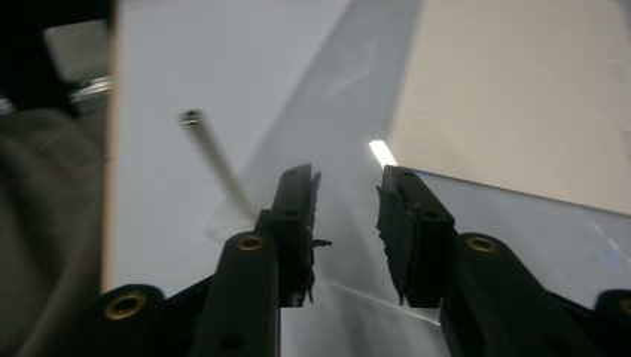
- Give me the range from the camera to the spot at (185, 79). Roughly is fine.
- ~22cm
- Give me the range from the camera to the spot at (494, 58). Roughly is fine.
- ~21cm
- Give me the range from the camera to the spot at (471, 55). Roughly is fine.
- ~21cm
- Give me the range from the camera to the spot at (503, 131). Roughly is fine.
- ~17cm
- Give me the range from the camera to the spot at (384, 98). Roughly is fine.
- ~19cm
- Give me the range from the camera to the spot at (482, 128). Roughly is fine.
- ~17cm
